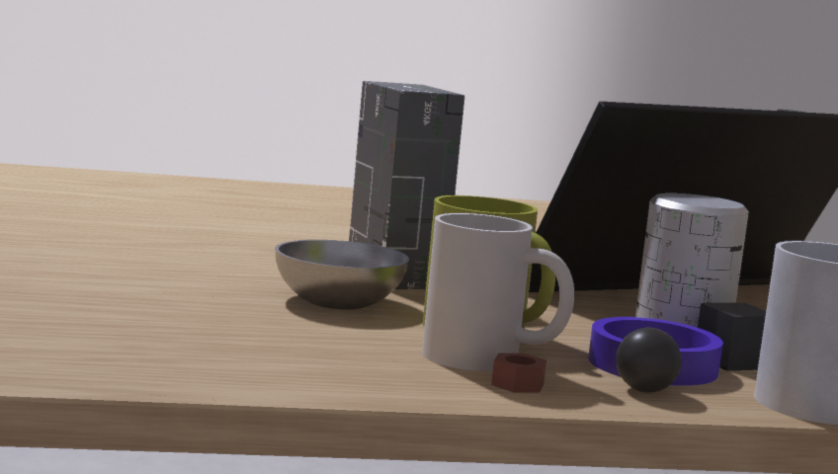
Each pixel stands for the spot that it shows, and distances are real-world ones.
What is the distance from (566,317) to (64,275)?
41.5 cm

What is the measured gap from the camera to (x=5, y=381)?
770 mm

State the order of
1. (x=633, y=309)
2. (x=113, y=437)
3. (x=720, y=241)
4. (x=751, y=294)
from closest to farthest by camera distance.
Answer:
(x=113, y=437) → (x=720, y=241) → (x=633, y=309) → (x=751, y=294)

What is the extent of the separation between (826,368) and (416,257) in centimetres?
38.2

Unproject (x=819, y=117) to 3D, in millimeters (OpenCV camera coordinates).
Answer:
(346, -104, 1140)

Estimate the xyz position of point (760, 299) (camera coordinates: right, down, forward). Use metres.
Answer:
(0.312, 0.057, 1.207)

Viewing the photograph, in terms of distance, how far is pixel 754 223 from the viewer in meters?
1.207

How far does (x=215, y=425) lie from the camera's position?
2.511ft

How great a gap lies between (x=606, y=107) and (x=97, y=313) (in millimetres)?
415

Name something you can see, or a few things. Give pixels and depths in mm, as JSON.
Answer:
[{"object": "cube", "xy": [735, 332], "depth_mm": 943}, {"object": "laptop", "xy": [690, 160], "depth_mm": 1110}]

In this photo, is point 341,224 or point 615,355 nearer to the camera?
point 615,355

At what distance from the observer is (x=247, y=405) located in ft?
2.524

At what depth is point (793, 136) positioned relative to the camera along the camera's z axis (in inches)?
45.00

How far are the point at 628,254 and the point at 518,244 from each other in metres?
0.308

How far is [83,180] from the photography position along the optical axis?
1.515 metres

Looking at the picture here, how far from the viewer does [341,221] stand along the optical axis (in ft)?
4.609

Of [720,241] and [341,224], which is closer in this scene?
[720,241]

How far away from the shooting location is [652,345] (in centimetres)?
85.4
